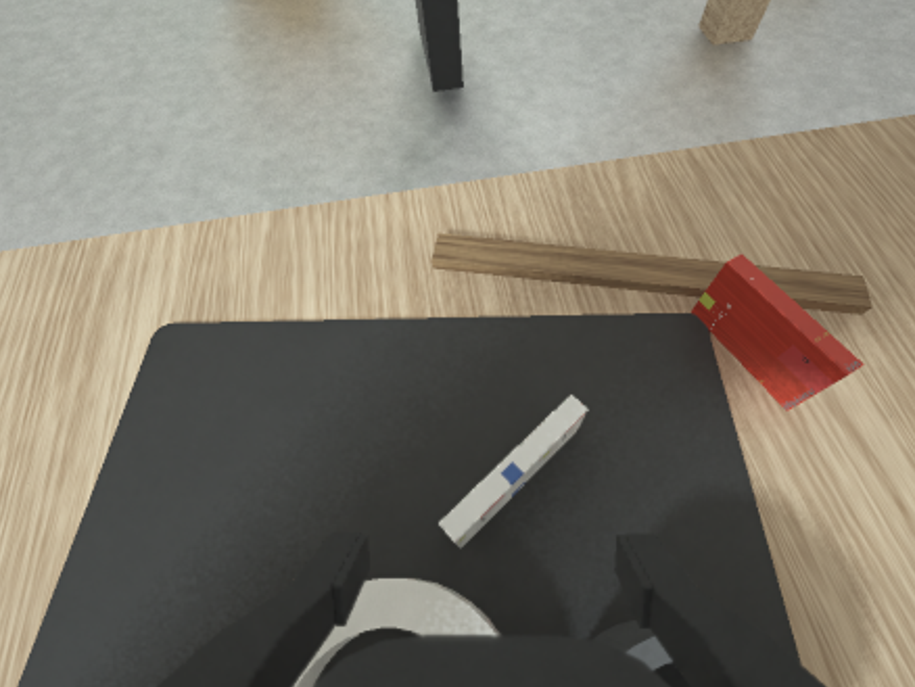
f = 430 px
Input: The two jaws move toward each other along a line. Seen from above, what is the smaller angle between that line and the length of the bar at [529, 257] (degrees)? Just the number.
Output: 8
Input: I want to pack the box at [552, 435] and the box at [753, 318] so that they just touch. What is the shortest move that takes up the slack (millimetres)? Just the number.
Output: 106
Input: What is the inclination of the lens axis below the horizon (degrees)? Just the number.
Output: 60
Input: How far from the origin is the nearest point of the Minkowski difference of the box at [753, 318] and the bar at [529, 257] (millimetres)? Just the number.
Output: 5
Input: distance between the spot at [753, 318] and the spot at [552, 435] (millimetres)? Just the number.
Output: 127
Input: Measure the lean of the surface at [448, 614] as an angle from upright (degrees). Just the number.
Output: 90
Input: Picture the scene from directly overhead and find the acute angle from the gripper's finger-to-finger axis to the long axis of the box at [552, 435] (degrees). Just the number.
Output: 44
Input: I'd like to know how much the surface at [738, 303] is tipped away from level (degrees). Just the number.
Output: 90
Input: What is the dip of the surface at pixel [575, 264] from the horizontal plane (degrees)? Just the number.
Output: 1
